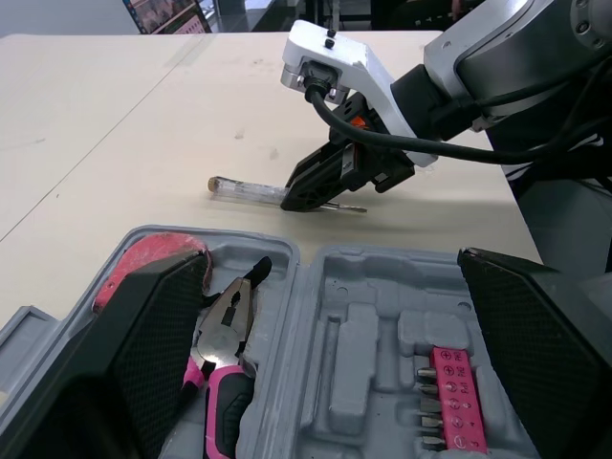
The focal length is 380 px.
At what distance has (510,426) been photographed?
0.535 feet

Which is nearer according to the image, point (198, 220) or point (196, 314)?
point (196, 314)

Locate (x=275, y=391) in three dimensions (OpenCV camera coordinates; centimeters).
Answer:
(-1.3, 7.6, 18.1)

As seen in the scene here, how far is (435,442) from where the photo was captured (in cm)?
16.4

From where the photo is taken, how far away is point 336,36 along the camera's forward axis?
9.02 inches

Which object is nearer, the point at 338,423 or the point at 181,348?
the point at 181,348

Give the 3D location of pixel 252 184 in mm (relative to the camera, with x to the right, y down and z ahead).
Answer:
(-41, -39, 314)

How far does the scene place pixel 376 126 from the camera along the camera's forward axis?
23.9 centimetres

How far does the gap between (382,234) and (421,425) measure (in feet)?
0.42

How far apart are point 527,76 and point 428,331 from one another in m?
0.14

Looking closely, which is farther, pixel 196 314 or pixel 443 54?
pixel 443 54

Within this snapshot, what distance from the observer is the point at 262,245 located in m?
0.25

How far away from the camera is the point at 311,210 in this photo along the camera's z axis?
292 mm

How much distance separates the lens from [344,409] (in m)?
0.17

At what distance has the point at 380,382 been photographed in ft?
0.60

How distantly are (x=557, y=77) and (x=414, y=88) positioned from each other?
7.2 centimetres

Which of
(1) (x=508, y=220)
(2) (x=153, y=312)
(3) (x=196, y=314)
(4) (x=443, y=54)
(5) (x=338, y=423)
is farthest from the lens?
(1) (x=508, y=220)

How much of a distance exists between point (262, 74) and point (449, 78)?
1.128 ft

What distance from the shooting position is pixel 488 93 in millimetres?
211

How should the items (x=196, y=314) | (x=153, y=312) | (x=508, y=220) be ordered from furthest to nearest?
(x=508, y=220)
(x=196, y=314)
(x=153, y=312)

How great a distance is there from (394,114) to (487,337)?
167 millimetres

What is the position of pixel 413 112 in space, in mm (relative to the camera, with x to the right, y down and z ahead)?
(66, -71, 226)

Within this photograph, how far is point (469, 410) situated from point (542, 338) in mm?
122
